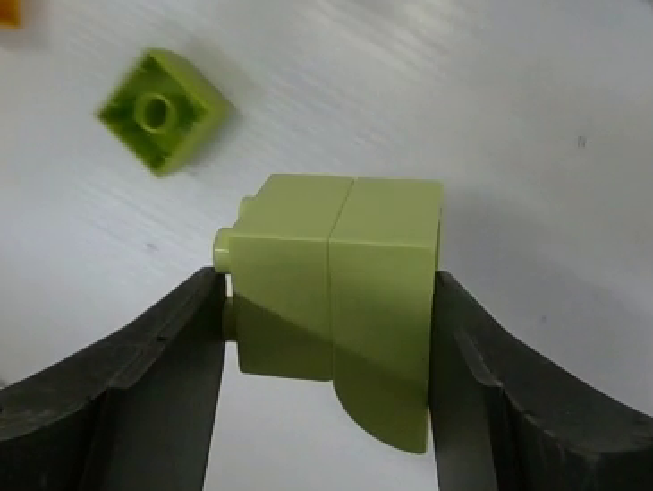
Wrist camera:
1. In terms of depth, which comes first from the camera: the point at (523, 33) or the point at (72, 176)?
the point at (523, 33)
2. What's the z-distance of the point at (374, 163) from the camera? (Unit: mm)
about 245 millimetres
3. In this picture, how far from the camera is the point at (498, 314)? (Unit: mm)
about 248 millimetres
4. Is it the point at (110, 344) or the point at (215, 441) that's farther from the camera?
the point at (215, 441)
